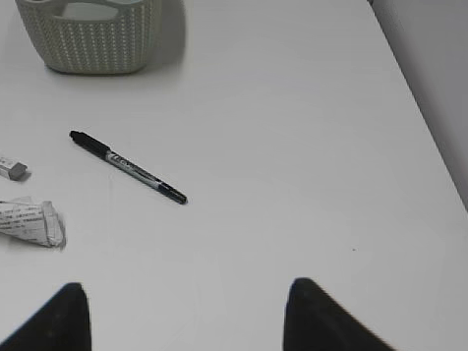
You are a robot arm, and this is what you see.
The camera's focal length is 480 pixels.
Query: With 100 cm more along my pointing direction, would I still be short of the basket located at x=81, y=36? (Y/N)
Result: N
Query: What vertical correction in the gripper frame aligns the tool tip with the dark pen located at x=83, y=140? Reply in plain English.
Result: For the arm to point straight at the dark pen located at x=83, y=140, its up/down shift in the gripper's own frame is 5 cm down.
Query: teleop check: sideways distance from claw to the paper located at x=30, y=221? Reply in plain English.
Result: That's 12 cm left.
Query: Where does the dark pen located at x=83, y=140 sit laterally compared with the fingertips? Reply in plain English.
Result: Close to 10 cm left.
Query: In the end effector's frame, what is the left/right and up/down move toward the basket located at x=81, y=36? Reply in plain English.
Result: Needs 10 cm left and 4 cm up to point at the basket located at x=81, y=36.
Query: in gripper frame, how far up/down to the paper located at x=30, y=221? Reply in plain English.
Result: The up/down move of the end effector in its own frame that lines it up with the paper located at x=30, y=221 is 9 cm down.
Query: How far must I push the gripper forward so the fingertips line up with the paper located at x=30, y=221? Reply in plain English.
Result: Approximately 25 cm.
